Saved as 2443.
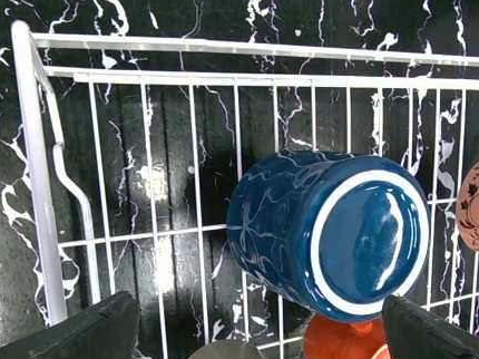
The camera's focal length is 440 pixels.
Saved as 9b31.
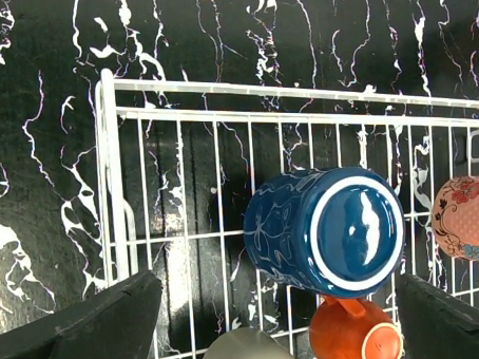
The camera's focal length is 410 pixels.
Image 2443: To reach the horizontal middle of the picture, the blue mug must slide left.
